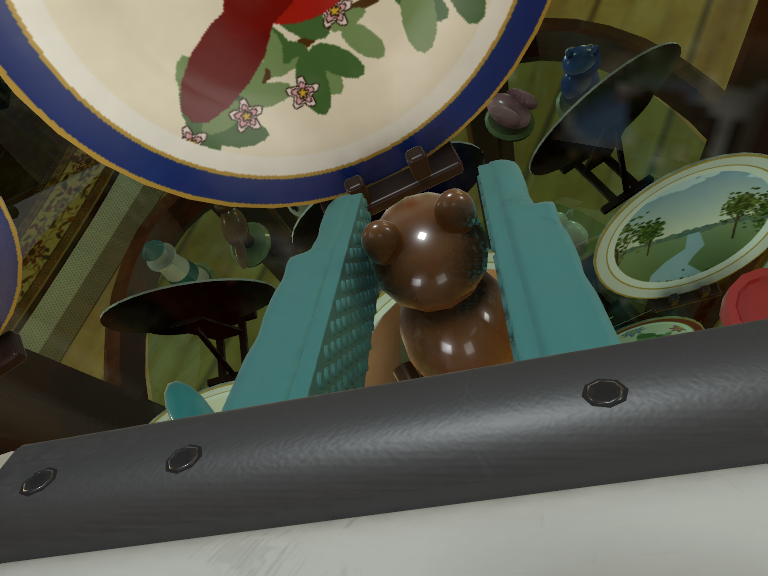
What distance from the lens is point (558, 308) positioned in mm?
101

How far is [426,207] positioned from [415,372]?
3.09 inches

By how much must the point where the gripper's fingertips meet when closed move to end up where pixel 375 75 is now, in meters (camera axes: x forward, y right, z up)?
(0.058, -0.017, 0.062)

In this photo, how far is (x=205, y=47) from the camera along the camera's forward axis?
0.711 feet

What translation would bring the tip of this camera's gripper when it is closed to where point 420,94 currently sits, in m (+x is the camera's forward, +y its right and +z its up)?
(0.066, 0.002, 0.057)

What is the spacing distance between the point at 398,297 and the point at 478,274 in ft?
0.067

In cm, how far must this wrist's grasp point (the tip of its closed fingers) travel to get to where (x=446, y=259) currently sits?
4.3

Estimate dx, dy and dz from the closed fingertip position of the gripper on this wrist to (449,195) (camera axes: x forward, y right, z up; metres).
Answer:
(-0.049, 0.001, -0.001)

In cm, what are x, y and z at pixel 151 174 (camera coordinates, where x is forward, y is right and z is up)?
(23.5, -8.9, 4.3)

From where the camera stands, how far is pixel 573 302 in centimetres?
10.2

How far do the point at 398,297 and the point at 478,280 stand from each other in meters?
0.021

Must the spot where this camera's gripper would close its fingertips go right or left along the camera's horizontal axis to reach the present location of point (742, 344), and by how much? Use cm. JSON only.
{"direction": "right", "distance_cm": 2.6}

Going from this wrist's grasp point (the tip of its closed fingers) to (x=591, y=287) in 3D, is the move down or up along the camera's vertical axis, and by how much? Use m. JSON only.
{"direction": "down", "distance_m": 0.022}

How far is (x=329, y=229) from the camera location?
0.161m

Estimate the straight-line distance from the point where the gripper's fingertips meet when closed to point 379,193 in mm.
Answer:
86

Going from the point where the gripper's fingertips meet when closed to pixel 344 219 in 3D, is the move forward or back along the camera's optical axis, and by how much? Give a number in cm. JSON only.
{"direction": "back", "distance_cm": 1.9}

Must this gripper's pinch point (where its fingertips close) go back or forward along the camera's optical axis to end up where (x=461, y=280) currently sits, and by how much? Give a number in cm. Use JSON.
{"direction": "back", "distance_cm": 3.6}

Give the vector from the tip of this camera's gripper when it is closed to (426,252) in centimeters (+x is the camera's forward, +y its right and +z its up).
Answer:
(-4.0, -0.3, -1.3)

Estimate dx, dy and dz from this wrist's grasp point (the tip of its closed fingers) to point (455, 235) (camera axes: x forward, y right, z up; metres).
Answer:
(-0.039, 0.004, -0.009)

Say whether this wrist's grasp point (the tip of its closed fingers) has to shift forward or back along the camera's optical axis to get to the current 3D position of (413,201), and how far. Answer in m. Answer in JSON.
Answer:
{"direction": "back", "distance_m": 0.034}
